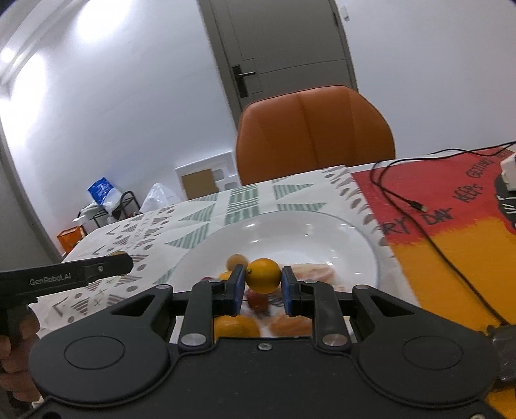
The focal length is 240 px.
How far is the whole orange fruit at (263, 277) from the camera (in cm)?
13.0
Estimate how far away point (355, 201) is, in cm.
31.1
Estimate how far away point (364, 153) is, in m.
0.67
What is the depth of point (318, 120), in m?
0.69
